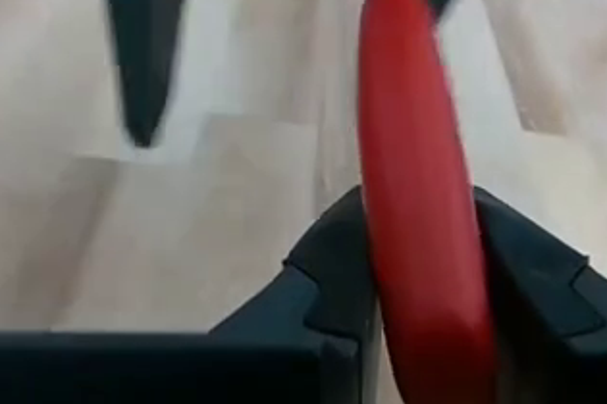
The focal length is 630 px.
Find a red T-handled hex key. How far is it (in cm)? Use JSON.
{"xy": [424, 245], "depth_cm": 7.4}
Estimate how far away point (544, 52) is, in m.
0.32
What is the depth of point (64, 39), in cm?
25.8
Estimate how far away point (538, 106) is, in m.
0.28
